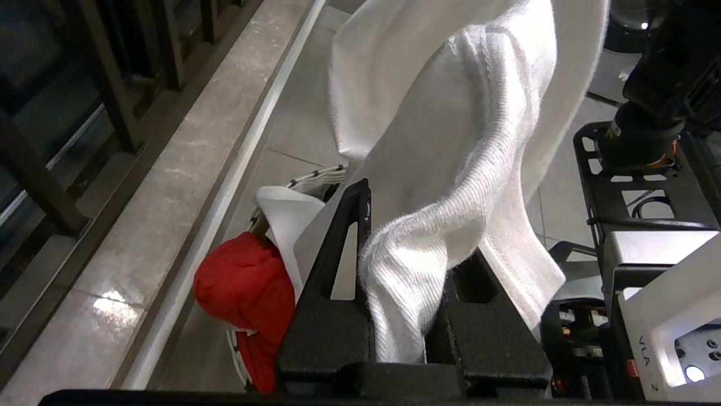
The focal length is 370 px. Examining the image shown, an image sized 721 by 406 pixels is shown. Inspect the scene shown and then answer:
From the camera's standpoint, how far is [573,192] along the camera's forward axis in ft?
3.85

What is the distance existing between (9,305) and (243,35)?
0.58 m

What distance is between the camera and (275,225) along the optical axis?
409 millimetres

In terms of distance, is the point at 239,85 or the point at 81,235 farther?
the point at 239,85

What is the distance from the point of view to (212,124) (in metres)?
0.59

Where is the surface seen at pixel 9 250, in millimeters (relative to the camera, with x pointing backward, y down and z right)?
(-377, 44, -366)

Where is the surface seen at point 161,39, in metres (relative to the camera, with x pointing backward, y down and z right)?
(-0.471, -0.219, -0.259)

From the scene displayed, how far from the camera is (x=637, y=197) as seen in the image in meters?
0.68

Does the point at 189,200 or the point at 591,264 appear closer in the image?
the point at 189,200

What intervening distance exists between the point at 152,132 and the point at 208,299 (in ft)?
0.86

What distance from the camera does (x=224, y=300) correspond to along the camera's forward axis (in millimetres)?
376

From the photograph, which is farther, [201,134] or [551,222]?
[551,222]

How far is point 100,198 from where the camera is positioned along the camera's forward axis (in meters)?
0.43

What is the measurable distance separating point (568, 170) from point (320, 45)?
947mm

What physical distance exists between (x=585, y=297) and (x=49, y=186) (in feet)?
2.67

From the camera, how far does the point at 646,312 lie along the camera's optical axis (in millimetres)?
420

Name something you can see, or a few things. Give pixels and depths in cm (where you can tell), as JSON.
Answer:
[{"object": "ribbed collar", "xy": [417, 271]}, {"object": "red cloth", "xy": [241, 282], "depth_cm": 38.2}]

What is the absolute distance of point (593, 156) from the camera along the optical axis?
2.416 ft
